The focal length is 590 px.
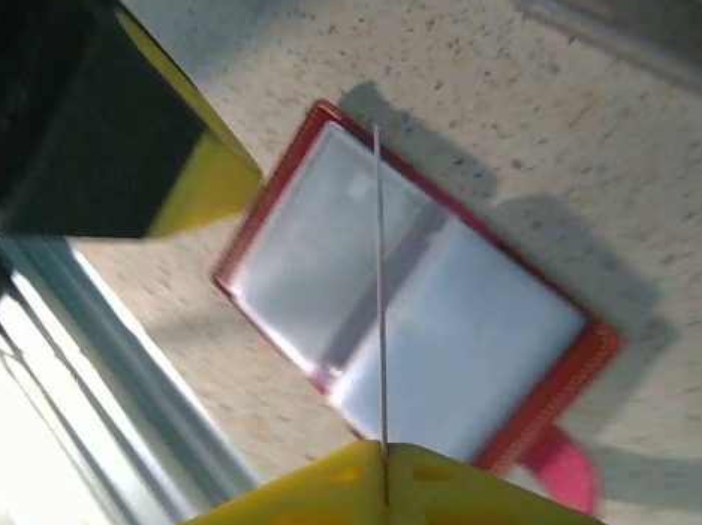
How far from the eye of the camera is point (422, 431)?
230 mm

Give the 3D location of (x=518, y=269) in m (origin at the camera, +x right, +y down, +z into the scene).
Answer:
(0.061, 0.003, 0.209)

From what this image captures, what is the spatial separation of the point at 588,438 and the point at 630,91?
0.407 feet

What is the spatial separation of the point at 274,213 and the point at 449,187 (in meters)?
0.081

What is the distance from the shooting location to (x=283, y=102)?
0.271 m

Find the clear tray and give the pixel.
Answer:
(662, 35)

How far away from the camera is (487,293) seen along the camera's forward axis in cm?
21.5

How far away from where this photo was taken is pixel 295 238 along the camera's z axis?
25.8 cm

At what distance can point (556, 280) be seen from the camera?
0.695 feet

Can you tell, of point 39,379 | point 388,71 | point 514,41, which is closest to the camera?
point 514,41

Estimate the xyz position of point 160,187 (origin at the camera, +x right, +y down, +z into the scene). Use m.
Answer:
(-0.049, -0.019, 0.153)

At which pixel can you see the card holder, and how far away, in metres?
(437, 343), 0.225 metres

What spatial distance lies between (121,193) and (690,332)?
0.181 m

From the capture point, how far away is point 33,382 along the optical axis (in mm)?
372

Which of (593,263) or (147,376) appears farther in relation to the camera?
(147,376)

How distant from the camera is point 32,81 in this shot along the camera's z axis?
0.136m

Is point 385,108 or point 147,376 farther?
point 147,376

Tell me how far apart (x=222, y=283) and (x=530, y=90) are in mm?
167

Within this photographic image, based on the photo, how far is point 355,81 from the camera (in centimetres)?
25.2
